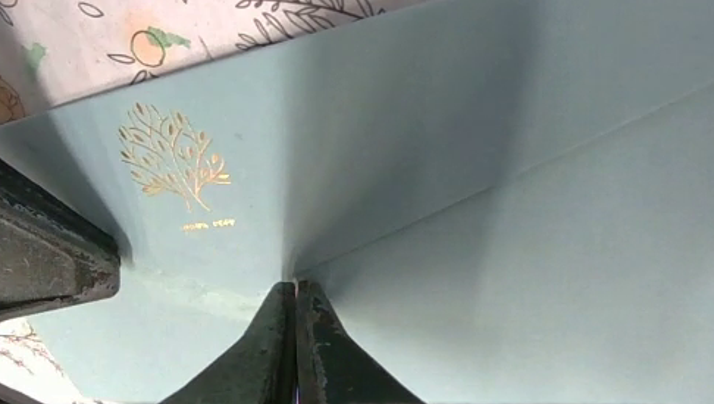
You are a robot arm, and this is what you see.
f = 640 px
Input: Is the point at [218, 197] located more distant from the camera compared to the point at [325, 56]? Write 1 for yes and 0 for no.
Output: 1
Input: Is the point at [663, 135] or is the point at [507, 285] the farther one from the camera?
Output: the point at [507, 285]
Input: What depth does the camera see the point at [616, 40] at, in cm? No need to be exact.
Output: 9cm
